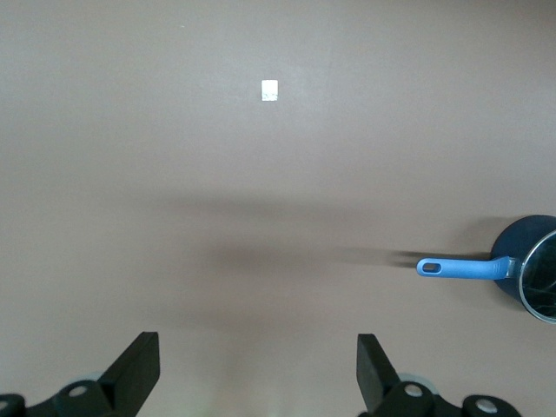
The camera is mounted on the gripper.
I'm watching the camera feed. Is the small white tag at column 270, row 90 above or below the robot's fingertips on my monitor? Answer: The small white tag at column 270, row 90 appears above the robot's fingertips in the picture.
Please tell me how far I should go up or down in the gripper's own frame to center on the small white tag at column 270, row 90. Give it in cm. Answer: Move the gripper 22.2 cm up.
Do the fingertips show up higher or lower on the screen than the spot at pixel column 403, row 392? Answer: The fingertips are higher in the camera image.
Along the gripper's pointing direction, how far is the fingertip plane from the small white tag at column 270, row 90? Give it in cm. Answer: 38.9 cm more.
